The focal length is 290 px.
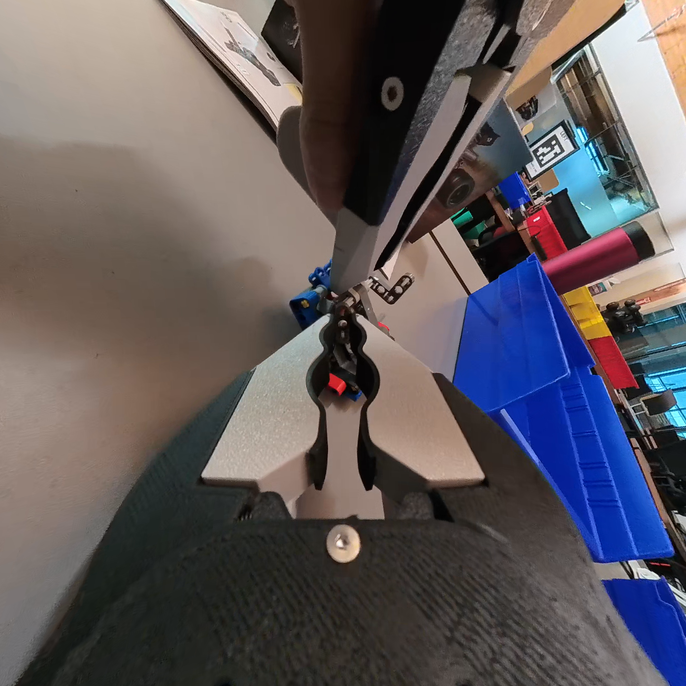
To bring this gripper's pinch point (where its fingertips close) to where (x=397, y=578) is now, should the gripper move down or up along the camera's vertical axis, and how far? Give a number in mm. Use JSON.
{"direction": "down", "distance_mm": 52}

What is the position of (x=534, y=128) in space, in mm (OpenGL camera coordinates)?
(2251, 2524, -3380)

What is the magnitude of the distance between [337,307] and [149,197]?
107 millimetres

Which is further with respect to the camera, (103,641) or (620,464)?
(620,464)

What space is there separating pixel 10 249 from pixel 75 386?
2.07 inches

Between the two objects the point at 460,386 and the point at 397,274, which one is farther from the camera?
the point at 397,274

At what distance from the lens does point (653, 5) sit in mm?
3848

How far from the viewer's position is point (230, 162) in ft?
0.630

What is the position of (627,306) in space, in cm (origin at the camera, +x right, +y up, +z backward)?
(183.4, 23.8, -185.5)

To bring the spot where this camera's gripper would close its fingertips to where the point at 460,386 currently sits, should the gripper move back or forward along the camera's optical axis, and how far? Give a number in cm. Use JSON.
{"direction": "forward", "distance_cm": 13.6}

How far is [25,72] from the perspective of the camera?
12.3cm

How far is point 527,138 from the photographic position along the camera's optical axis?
327.0 cm

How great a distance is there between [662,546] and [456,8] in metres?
0.409

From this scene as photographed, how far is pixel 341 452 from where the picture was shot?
0.551ft

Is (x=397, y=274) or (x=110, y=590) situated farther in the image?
(x=397, y=274)

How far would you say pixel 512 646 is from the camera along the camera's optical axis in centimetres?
3.9

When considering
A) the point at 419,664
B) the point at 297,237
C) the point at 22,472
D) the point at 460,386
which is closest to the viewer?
the point at 419,664

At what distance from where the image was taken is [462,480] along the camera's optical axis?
6.4cm

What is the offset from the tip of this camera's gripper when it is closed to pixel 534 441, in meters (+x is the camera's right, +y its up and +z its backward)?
(0.266, -0.151, -0.247)

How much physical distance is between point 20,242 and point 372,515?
20.0 centimetres

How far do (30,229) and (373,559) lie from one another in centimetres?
15.3

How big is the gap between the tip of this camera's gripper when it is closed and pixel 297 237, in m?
0.094

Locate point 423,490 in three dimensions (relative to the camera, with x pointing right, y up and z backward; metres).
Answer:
(0.018, -0.032, -0.063)

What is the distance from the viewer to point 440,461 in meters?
0.067

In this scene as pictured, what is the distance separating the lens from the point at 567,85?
4.811m

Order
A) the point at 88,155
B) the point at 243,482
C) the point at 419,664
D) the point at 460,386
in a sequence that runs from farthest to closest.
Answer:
the point at 460,386 → the point at 88,155 → the point at 243,482 → the point at 419,664

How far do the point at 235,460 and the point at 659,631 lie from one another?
1.702 ft
